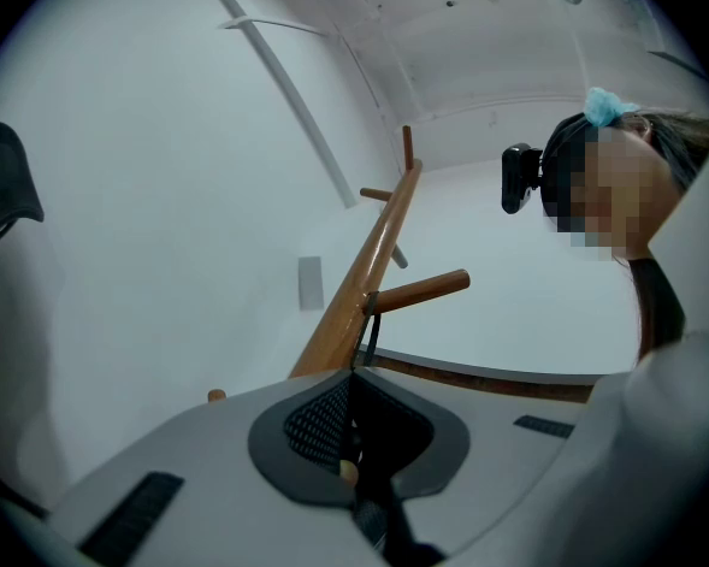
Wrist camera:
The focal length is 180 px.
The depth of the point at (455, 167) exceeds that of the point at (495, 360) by 97.5 centimetres.
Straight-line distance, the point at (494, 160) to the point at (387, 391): 197.4 centimetres.
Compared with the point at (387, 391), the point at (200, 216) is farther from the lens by 35.5 centimetres.
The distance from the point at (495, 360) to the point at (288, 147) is 108.4 centimetres.
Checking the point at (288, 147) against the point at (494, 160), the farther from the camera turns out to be the point at (494, 160).
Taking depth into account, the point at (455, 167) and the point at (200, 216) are 185.2 centimetres apart.
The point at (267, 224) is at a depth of 63.3 centimetres.
